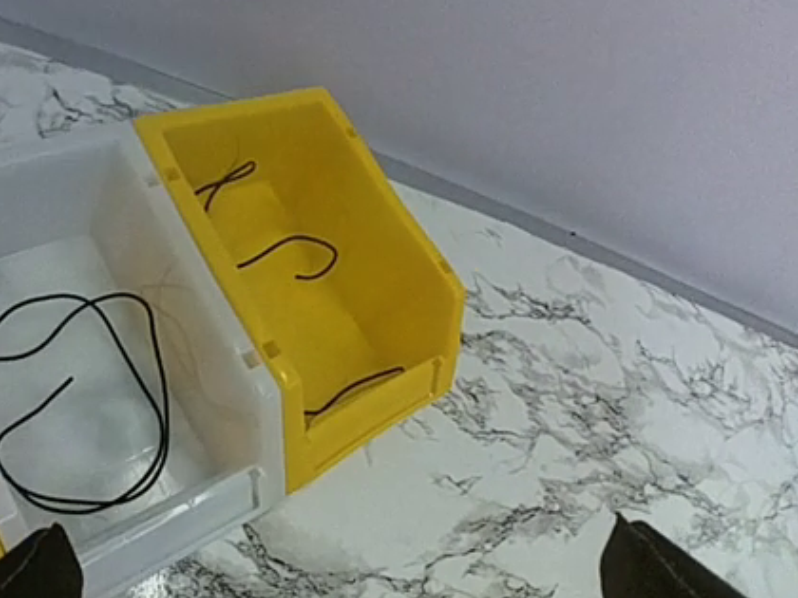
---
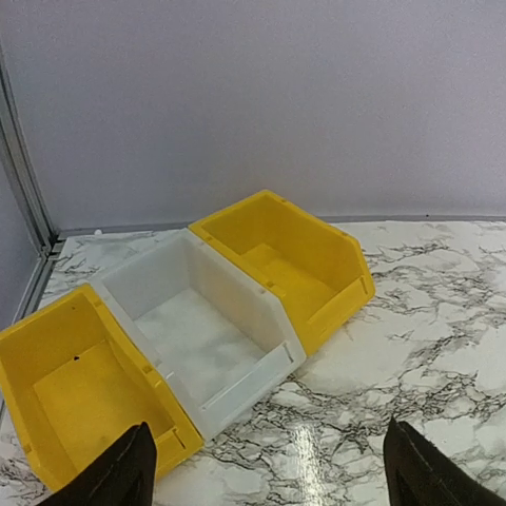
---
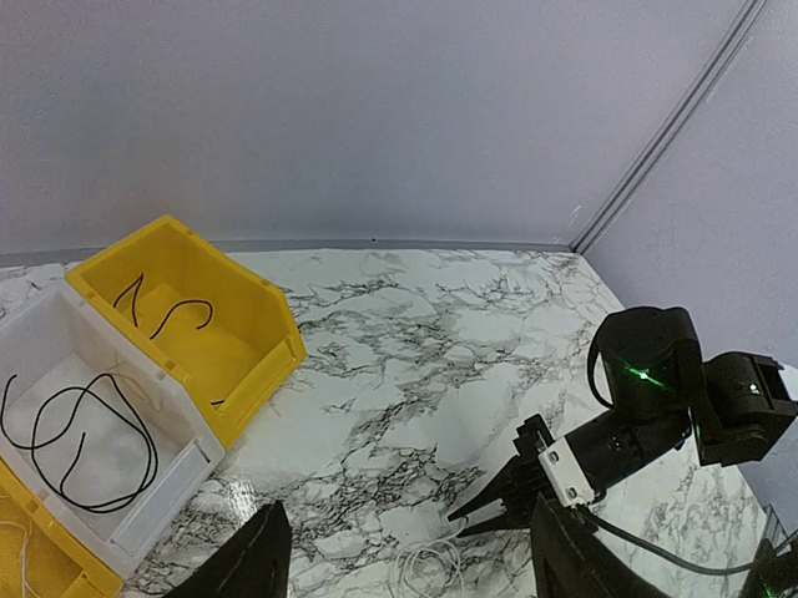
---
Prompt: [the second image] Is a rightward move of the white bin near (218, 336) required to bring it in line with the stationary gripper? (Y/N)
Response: Y

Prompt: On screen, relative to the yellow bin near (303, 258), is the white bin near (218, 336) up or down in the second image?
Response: down

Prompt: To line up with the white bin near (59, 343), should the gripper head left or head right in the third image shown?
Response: left

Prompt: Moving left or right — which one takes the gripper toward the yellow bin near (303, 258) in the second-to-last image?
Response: right

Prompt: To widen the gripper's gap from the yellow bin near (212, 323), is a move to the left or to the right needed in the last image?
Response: right

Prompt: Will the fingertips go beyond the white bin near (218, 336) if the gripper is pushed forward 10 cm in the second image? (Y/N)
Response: N

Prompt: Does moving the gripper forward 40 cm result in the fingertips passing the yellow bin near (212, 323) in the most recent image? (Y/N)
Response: Y

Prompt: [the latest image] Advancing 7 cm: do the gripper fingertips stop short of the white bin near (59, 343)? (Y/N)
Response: Y

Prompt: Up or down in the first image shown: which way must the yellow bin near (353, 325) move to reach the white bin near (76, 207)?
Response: up

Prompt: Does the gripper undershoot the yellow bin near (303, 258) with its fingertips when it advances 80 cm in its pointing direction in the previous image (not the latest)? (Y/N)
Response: N

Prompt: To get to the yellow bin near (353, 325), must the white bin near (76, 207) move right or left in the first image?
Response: right

